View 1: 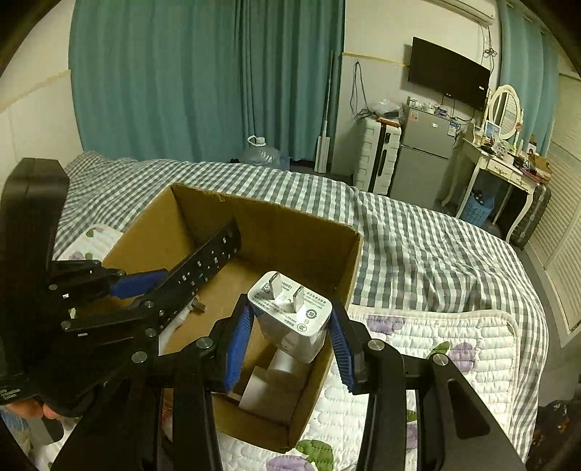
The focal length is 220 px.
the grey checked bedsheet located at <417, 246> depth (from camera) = 0.324 meters
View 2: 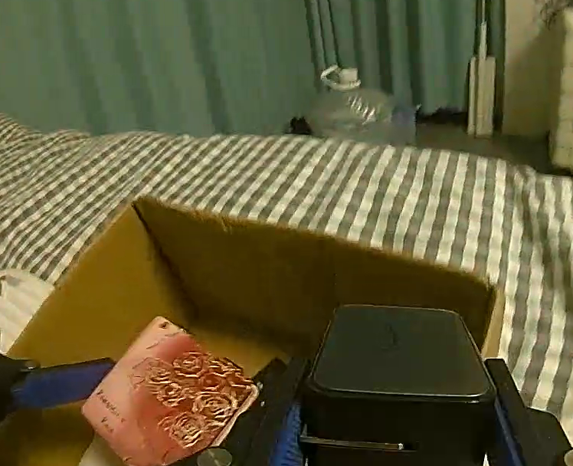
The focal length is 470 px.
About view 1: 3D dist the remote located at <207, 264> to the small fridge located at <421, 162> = 1.700 meters
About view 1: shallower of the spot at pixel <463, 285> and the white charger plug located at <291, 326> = The white charger plug located at <291, 326>
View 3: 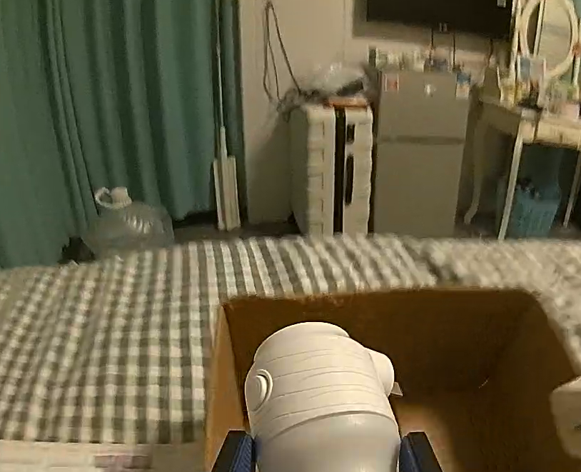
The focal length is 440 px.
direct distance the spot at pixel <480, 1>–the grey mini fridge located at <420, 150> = 0.890 meters
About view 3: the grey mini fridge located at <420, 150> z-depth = 1.788 meters
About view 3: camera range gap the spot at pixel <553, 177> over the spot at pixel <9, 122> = 0.657 meters
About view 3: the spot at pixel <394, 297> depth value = 0.272 meters
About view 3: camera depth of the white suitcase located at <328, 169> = 1.745 meters
